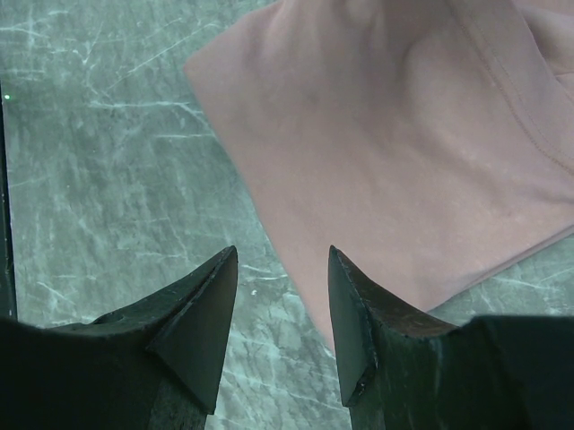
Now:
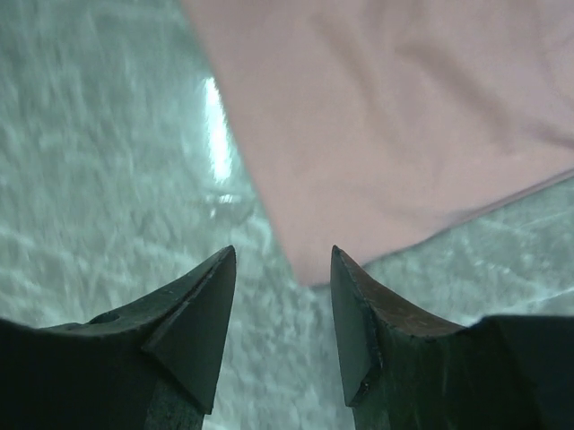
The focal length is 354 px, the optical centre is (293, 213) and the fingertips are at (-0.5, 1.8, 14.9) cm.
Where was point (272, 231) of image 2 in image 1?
[304, 305]
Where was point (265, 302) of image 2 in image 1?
[306, 370]
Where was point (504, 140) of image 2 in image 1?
[501, 203]
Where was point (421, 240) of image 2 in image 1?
[441, 302]
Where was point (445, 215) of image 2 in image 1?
[458, 278]
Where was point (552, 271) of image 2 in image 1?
out of view
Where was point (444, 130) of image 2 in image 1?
[444, 200]
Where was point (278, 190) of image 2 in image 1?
[305, 268]
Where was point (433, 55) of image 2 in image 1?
[424, 139]
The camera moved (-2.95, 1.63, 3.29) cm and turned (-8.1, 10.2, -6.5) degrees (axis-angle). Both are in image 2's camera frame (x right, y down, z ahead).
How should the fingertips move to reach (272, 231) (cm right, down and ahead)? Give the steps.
In image 1: (304, 305)
Lens distortion: small
With the camera's turn undone = (304, 305) rotated by (8.1, -10.2, 6.5) degrees = (234, 251)
Disparity in x = 234 - 272 = -38 px
Pixels from centre = 234 - 293 = -59 px
Depth = (focal length × move right - pixels from centre × move ahead) / disparity = (354 × (-2.95) - (-59) × 3.29) / (-38) = (-1044.3 - (-194.11)) / (-38) = -850.19 / (-38) = 22.4 cm
Right of the camera = (x - centre x) × depth / focal length = (272 - 293) × 22.4 / 354 = -1.3 cm
Down from the camera = (y - centre y) × depth / focal length = (231 - 213) × 22.4 / 354 = 1.1 cm
From the fingertips = (right, down, depth) - fingertips = (-1.3, 1.1, 22.4) - (-0.5, 1.8, 14.9) = (-0.8, -0.7, 7.5) cm
Is that point where the fingertips would close? no
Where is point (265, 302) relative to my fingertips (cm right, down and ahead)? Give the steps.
In image 1: (306, 370)
Lens distortion: small
With the camera's turn undone = (306, 370) rotated by (8.1, -10.2, 6.5) degrees = (229, 312)
Disparity in x = 229 - 265 = -36 px
Pixels from centre = 229 - 293 = -64 px
Depth = (focal length × move right - pixels from centre × move ahead) / disparity = (354 × (-2.95) - (-64) × 3.29) / (-36) = (-1044.3 - (-210.56)) / (-36) = -833.74 / (-36) = 23.2 cm
Right of the camera = (x - centre x) × depth / focal length = (265 - 293) × 23.2 / 354 = -1.8 cm
Down from the camera = (y - centre y) × depth / focal length = (302 - 213) × 23.2 / 354 = 5.8 cm
From the fingertips = (right, down, depth) - fingertips = (-1.8, 5.8, 23.2) - (-0.5, 1.8, 14.9) = (-1.3, 4.0, 8.3) cm
Is that point where the fingertips would close? no
